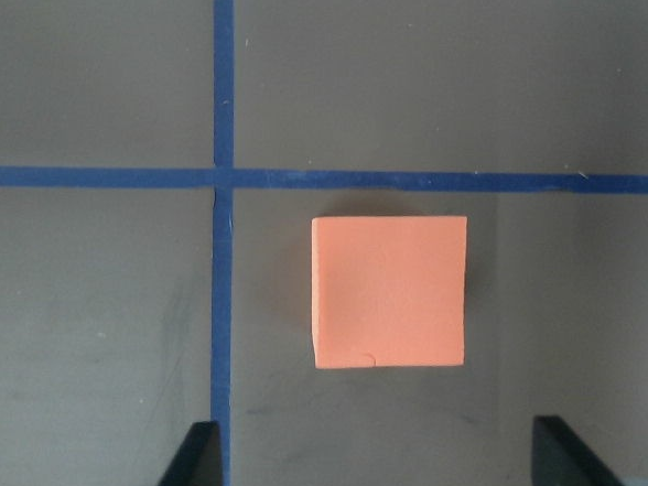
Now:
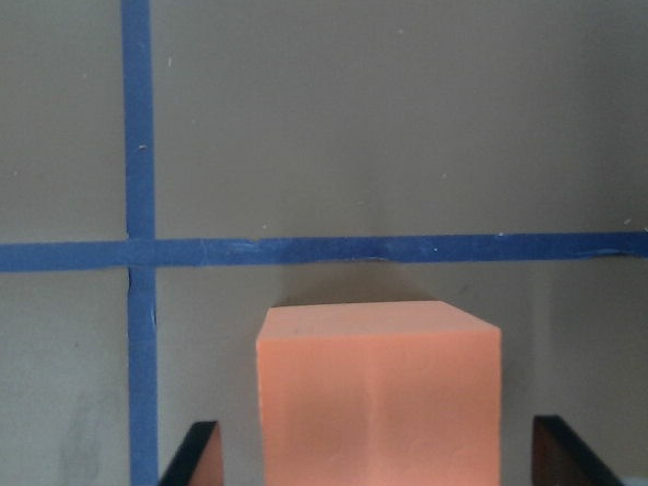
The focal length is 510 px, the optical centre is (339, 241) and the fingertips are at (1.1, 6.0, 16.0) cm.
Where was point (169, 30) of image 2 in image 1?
[247, 19]
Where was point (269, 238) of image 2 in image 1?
[313, 170]
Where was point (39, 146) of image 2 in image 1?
[152, 99]
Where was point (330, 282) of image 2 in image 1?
[354, 203]
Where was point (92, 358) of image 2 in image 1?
[187, 251]
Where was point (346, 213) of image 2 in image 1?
[367, 154]
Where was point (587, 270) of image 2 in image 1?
[536, 200]
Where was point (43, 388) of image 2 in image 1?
[152, 271]
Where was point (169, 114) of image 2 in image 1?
[245, 79]
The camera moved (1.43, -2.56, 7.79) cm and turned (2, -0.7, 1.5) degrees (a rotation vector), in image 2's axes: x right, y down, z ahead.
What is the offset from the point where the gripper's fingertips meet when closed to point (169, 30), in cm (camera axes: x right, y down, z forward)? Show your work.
Match in image 1: (247, 19)
Lens distortion: small
With the camera's turn undone = (247, 19) rotated by (-2, 0.7, -1.5) degrees = (249, 43)
Disparity in x = 249 - 169 = 80 px
Pixels from centre = 249 - 339 = -90 px
Depth = (focal length * move right - pixels from centre * move ahead) / disparity = (510 * 1.43 - (-90) * 7.79) / 80 = (729.3 - (-701.1)) / 80 = 1430.4 / 80 = 17.9 cm
Right of the camera = (x - centre x) * depth / focal length = (169 - 339) * 17.9 / 510 = -6.0 cm
Down from the camera = (y - centre y) * depth / focal length = (30 - 241) * 17.9 / 510 = -7.4 cm
Offset = (right, down, depth) - fingertips = (-6.0, -7.4, 17.9) - (1.1, 6.0, 16.0) = (-7.1, -13.4, 1.9) cm
Would closing now pinch that exact spot? no
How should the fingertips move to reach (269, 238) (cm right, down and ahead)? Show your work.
Match in image 1: (313, 170)
Lens distortion: small
With the camera's turn undone = (313, 170) rotated by (-2, 0.7, -1.5) degrees = (318, 189)
Disparity in x = 318 - 269 = 49 px
Pixels from centre = 318 - 339 = -21 px
Depth = (focal length * move right - pixels from centre * move ahead) / disparity = (510 * 1.43 - (-21) * 7.79) / 49 = (729.3 - (-163.59)) / 49 = 892.89 / 49 = 18.2 cm
Right of the camera = (x - centre x) * depth / focal length = (269 - 339) * 18.2 / 510 = -2.5 cm
Down from the camera = (y - centre y) * depth / focal length = (238 - 241) * 18.2 / 510 = -0.1 cm
Offset = (right, down, depth) - fingertips = (-2.5, -0.1, 18.2) - (1.1, 6.0, 16.0) = (-3.6, -6.1, 2.2) cm
Would closing now pinch that exact spot? no
